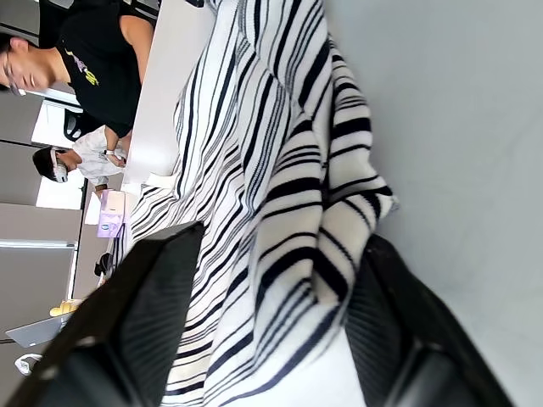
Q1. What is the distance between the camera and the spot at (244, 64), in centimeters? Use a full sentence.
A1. The spot at (244, 64) lies at roughly 14.5 cm from the camera.

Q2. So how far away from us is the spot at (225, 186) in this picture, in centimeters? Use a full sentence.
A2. The z-distance from the camera to the spot at (225, 186) is 15.9 cm.

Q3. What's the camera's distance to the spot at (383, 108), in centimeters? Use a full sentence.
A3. The distance from the camera to the spot at (383, 108) is 9.1 cm.

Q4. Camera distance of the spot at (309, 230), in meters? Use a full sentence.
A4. The spot at (309, 230) sits 0.071 m from the camera.

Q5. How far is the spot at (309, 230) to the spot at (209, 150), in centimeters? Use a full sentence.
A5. The direct distance between the spot at (309, 230) and the spot at (209, 150) works out to 15.0 cm.

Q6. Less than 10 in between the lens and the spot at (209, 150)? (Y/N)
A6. Y

